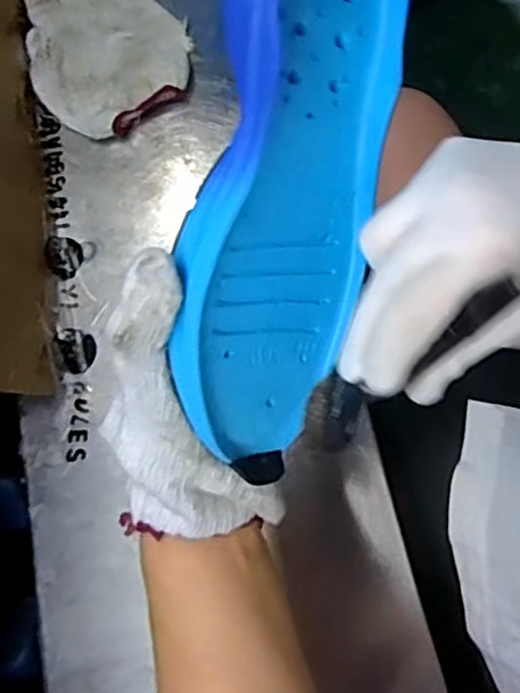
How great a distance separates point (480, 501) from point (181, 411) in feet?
0.607

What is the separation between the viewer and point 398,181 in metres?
0.613

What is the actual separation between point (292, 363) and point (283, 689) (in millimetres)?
131

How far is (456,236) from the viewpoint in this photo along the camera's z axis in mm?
233

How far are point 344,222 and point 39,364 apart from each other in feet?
0.897

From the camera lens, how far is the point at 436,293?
237 mm

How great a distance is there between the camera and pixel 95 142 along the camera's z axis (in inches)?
21.69

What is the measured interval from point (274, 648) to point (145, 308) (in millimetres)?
154

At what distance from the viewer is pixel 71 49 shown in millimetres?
550

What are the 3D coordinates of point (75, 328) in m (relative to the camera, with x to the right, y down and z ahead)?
(-0.137, -0.020, 0.536)

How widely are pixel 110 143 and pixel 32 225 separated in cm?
9.2

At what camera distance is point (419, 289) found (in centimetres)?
24.1

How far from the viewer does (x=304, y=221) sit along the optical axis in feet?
1.024

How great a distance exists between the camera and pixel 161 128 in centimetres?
55.1

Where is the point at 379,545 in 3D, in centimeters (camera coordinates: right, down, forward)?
(8.7, 13.3, 49.5)

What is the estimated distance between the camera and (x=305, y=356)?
0.335 meters

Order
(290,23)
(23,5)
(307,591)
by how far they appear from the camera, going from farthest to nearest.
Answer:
(23,5) > (307,591) > (290,23)

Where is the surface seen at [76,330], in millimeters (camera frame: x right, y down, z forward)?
(-136, -19, 536)

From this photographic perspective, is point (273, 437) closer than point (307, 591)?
Yes

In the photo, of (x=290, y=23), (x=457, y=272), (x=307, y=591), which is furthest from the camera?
(x=307, y=591)

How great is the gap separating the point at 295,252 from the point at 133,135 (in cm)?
30.0

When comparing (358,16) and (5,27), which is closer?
(358,16)

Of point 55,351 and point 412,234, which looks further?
point 55,351
